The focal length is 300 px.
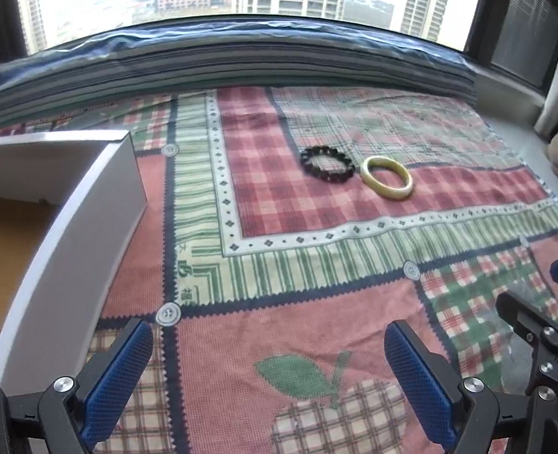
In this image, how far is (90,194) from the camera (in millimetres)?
200

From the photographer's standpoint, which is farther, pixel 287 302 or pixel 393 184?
pixel 393 184

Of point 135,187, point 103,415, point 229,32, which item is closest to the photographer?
point 103,415

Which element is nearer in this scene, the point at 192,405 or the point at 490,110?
the point at 192,405

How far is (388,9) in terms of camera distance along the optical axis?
22.89 inches

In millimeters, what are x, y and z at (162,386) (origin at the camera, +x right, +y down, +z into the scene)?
(-91, 125, 196)

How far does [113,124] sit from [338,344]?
0.469 m

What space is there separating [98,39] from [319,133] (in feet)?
1.521

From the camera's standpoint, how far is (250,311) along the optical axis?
25.0 centimetres

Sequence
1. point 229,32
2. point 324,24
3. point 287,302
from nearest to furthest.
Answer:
point 287,302 < point 229,32 < point 324,24

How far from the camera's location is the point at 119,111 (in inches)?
17.56

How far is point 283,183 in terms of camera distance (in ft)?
1.190

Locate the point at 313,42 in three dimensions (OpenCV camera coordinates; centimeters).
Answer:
(7.0, -36.1, 49.9)

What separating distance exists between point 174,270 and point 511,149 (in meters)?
0.793

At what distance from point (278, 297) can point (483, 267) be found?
0.853 ft

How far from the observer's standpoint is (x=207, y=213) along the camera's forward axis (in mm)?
318

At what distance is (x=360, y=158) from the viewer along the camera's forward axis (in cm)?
41.1

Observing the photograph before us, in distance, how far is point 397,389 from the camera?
0.208 meters

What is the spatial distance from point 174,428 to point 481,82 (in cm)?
97.9

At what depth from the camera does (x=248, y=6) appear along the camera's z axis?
0.537 m

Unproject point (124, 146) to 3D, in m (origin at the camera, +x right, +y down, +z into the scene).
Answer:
(-0.144, -0.077, 0.244)

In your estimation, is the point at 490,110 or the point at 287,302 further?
the point at 490,110

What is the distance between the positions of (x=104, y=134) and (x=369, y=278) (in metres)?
0.297
